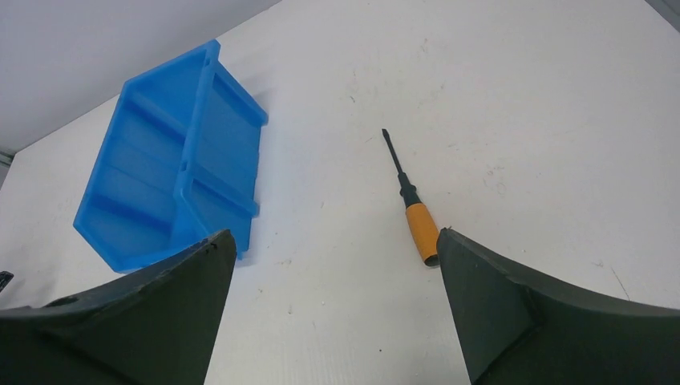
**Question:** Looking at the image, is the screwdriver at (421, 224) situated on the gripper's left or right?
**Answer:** right

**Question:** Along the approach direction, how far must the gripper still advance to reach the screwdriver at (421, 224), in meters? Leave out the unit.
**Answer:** 0.087

